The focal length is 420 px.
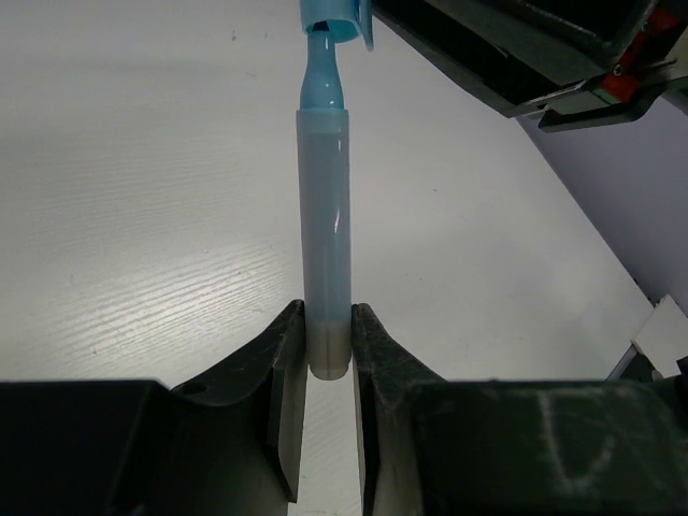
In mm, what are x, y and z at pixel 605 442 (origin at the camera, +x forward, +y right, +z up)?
(32, 20, -14)

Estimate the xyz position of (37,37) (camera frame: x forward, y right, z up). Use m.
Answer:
(0.320, -0.238, 0.175)

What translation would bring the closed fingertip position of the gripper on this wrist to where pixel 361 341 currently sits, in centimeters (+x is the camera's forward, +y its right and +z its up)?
(-4.5, 0.9, -0.3)

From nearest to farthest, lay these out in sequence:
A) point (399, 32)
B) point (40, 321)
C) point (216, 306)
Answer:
1. point (399, 32)
2. point (40, 321)
3. point (216, 306)

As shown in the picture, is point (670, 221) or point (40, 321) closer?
point (40, 321)

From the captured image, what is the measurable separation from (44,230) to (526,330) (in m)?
0.429

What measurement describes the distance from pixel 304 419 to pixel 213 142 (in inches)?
12.44

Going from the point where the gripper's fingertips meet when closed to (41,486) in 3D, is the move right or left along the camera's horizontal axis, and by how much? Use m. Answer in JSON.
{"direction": "left", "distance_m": 0.016}

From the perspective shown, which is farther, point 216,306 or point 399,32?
point 216,306

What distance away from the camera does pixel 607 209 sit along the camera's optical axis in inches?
26.88

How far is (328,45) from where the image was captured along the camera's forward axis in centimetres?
10.8

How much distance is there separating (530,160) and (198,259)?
54.3 cm

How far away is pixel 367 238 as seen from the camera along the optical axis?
1.281 feet

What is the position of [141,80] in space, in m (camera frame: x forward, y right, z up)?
(0.349, -0.172, 0.154)

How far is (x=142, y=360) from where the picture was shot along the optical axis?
25.1 cm

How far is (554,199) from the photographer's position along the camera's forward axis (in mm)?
623

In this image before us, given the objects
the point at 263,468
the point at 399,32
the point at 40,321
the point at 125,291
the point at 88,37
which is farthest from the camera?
the point at 88,37

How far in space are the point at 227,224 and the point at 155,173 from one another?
2.53 inches

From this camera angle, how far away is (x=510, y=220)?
53.0 cm

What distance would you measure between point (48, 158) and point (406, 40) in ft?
0.872

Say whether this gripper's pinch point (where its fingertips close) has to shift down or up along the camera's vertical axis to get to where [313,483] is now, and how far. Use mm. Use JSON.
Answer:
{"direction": "down", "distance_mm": 121}

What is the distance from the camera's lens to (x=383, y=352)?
0.312ft

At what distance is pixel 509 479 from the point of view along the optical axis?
0.030 metres

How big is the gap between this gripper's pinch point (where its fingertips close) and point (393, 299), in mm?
227

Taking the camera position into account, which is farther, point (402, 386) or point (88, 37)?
point (88, 37)

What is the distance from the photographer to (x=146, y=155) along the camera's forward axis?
0.318 metres

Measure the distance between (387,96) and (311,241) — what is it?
46.1cm
